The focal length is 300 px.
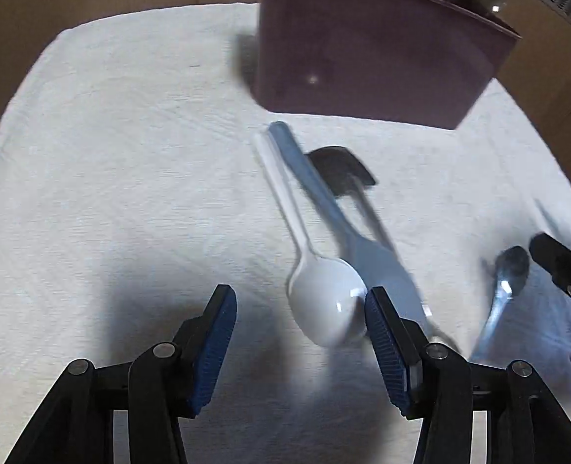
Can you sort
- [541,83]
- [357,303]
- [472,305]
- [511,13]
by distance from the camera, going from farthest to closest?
[541,83], [511,13], [472,305], [357,303]

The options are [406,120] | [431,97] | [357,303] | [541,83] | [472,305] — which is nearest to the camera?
[357,303]

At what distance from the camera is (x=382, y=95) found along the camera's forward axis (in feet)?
0.616

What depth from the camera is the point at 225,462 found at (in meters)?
0.100

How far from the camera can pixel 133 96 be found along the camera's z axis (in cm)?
18.7

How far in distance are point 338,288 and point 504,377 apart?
0.077m

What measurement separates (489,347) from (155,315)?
0.178m

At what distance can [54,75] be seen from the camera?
18.9 centimetres

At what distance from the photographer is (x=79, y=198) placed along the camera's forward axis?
14.6 cm

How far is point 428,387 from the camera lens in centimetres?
6.6

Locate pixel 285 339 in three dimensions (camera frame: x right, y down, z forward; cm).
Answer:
(-0.1, 4.8, 13.0)

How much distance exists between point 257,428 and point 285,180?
0.129 meters

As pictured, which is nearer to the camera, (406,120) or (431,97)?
(431,97)

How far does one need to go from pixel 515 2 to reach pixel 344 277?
0.560m

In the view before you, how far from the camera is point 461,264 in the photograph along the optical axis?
160mm

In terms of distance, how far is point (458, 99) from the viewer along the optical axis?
19.1 centimetres

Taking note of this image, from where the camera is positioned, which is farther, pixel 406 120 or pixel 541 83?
pixel 541 83

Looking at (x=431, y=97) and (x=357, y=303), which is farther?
(x=431, y=97)

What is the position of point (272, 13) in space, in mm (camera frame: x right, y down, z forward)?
(-9, -119, 135)

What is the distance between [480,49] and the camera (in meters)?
0.146

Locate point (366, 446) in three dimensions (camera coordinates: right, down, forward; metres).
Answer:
(0.035, 0.098, 0.109)

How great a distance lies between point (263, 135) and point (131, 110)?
98 mm

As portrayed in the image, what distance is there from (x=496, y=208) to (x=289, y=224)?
15.7cm
